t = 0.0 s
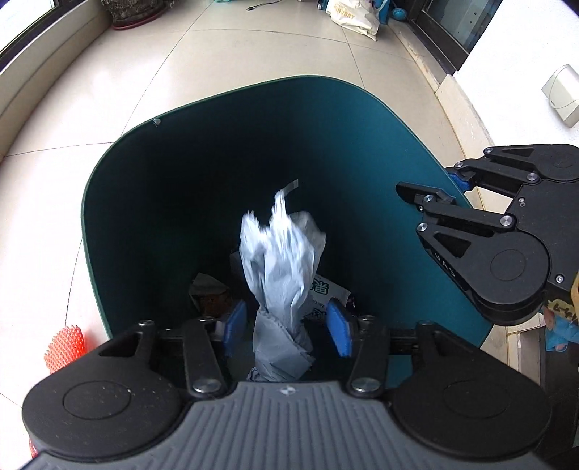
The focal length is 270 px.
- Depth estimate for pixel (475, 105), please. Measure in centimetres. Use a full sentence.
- The distance from the camera to pixel (475, 105) is 49.8 centimetres.
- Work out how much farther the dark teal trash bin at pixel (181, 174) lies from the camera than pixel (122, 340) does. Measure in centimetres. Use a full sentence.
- Subtracting the depth of pixel (122, 340) from that of the dark teal trash bin at pixel (181, 174) gives 12.3 centimetres.
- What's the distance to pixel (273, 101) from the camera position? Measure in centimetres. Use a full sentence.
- The distance between the lens and pixel (273, 101) is 18.1 centimetres.
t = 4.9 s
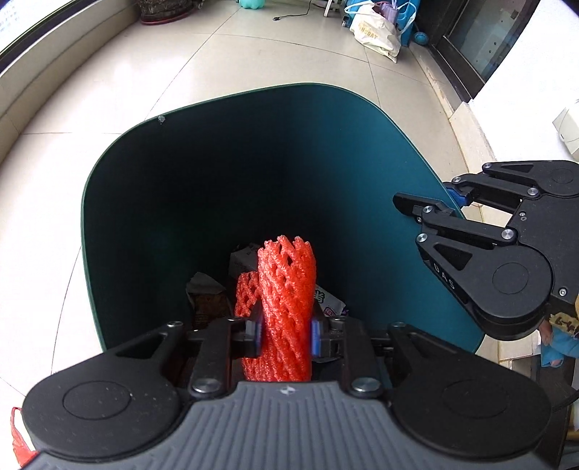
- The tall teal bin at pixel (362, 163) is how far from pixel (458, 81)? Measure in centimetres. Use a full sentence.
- Pixel (458, 81) and the tall teal bin at pixel (362, 163) are 96.9 centimetres apart.
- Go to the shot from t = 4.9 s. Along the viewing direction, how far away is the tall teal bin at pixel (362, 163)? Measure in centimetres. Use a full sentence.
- The photo places the tall teal bin at pixel (362, 163) at a depth of 22.1 centimetres.
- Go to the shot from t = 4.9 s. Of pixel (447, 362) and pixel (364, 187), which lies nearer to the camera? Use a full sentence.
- Out of pixel (447, 362) and pixel (364, 187), closest to the camera is pixel (447, 362).
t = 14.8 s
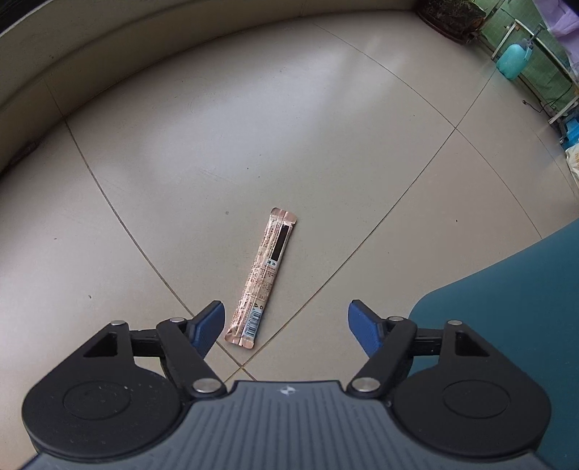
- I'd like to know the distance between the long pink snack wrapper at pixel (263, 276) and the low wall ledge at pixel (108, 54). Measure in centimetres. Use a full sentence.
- The straight-line distance between the long pink snack wrapper at pixel (263, 276) and the low wall ledge at pixel (108, 54) is 40.3 centimetres.
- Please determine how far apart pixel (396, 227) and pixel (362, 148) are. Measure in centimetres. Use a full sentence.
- Measured point to point, pixel (396, 227) and pixel (362, 148) are 11.6 centimetres apart.
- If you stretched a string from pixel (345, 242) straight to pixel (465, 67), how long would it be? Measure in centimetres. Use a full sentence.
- The actual distance between pixel (345, 242) and pixel (465, 67) is close to 82.9 centimetres.
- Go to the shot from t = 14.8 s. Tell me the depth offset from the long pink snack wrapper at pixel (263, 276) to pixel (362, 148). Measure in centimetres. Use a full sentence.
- The extra depth of pixel (362, 148) over the long pink snack wrapper at pixel (263, 276) is 8.1 centimetres.
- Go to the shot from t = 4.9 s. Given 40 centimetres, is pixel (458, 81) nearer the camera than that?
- no
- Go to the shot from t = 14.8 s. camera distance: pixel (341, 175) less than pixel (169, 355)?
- no
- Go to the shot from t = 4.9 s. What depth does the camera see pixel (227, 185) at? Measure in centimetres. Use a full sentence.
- Pixel (227, 185) appears at a camera distance of 25.1 centimetres.
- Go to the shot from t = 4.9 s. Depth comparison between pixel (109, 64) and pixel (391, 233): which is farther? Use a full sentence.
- Of the two, pixel (109, 64) and pixel (391, 233), the farther is pixel (109, 64).
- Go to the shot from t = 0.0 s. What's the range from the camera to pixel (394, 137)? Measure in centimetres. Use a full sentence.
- The depth at pixel (394, 137) is 17.7 centimetres.
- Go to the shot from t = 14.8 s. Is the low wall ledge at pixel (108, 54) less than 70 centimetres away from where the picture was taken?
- yes
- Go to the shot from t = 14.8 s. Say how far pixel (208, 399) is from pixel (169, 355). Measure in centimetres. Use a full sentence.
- Pixel (208, 399) and pixel (169, 355) sit about 2.4 centimetres from each other.
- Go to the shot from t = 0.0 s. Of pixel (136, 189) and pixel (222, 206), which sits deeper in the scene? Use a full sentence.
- Of pixel (136, 189) and pixel (222, 206), the one farther from the camera is pixel (222, 206).
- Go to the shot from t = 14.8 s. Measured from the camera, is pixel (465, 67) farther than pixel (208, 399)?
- yes
